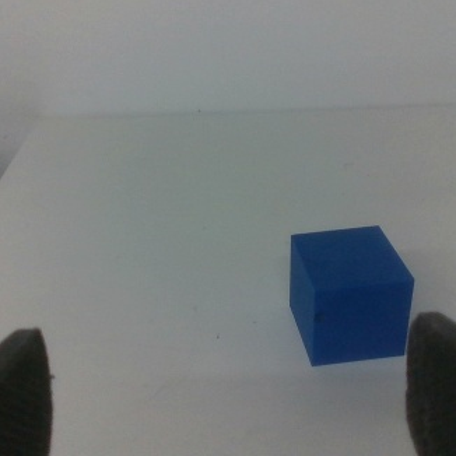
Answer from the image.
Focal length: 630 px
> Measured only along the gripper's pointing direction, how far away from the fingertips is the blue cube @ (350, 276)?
17.6 cm
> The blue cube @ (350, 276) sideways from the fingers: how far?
6.4 cm to the right
